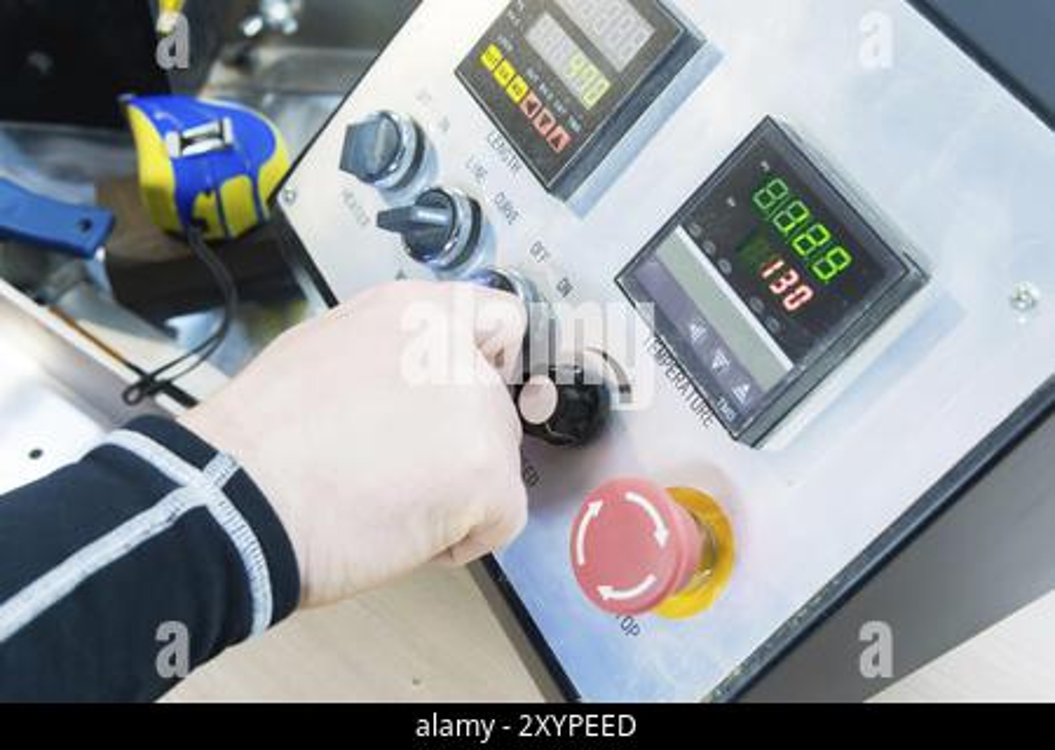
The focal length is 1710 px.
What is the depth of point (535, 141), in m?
0.645
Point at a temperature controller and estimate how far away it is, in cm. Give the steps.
Pixel: (767, 282)
Edge pixels: (718, 418), (812, 160)
Size in the image = √((812 - 718)² + (418 - 160)²) = 275 px
Actual size ≈ 9.3 cm
Depth = focal length × actual size / size in the image = 1710 × 9.3 / 275 = 57.8 cm
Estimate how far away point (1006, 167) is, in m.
0.541
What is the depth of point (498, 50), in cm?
66.2
